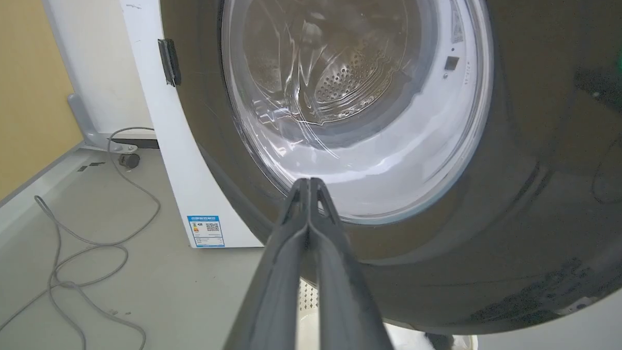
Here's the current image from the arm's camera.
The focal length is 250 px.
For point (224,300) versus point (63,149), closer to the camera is point (224,300).
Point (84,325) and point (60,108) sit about 0.726 metres from each other.
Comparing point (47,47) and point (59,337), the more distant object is point (47,47).
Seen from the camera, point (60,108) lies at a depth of 0.816 metres.
